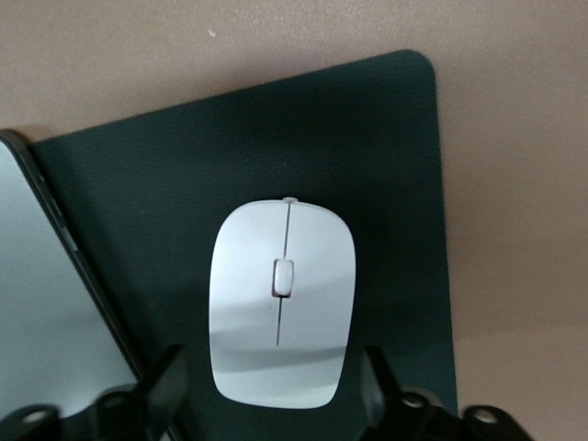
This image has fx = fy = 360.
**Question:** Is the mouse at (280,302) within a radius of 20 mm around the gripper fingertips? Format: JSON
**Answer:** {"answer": false}

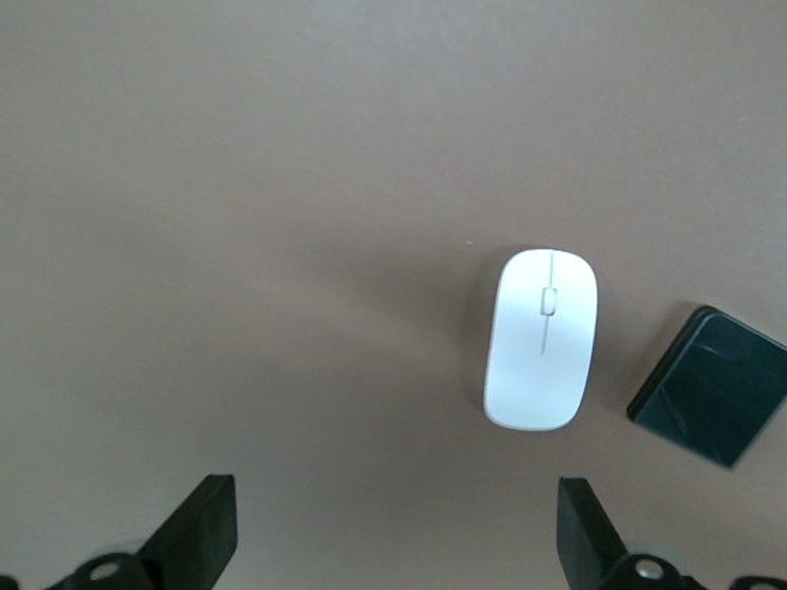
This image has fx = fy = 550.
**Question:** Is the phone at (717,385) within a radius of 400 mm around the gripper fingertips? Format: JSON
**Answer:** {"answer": true}

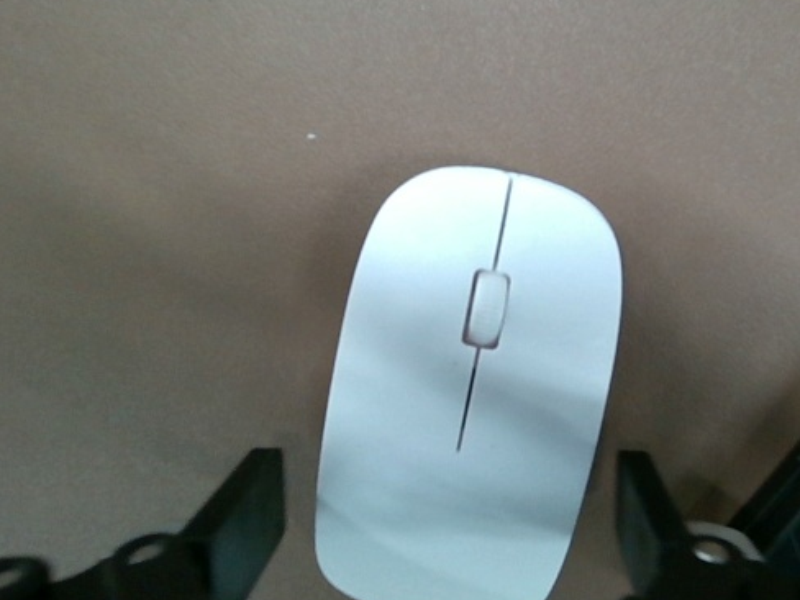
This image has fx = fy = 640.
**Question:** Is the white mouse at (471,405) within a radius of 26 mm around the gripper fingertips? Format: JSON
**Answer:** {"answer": false}

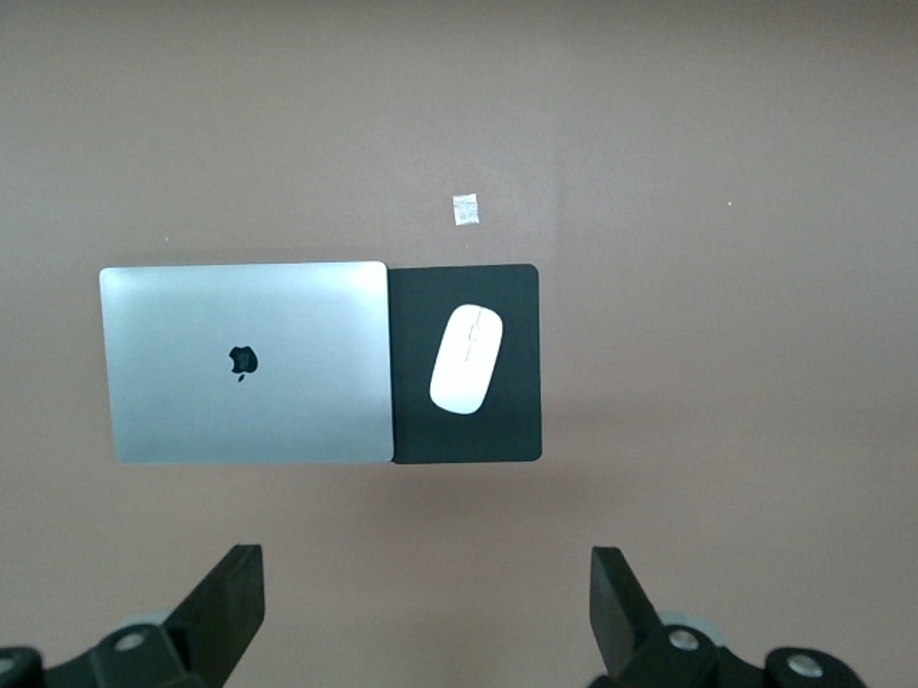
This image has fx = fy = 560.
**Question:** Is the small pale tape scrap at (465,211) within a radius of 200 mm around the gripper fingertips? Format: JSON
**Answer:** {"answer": false}

